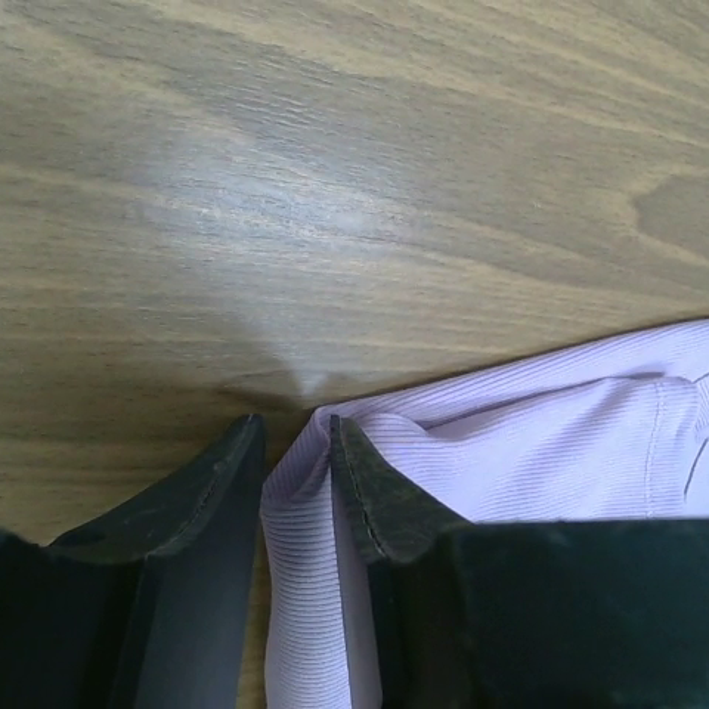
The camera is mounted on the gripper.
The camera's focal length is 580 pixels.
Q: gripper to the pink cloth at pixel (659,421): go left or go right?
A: right
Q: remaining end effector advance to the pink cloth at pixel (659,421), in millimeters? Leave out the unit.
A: 36
